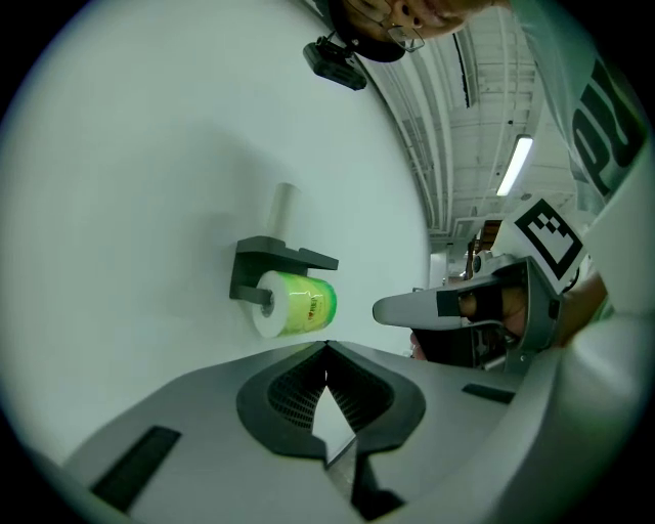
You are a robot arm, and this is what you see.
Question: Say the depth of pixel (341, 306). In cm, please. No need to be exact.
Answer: Depth: 48 cm.

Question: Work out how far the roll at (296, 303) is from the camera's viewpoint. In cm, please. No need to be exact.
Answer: About 19 cm from the camera.

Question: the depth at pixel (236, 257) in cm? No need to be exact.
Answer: Approximately 24 cm.

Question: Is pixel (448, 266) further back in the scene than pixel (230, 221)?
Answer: Yes.

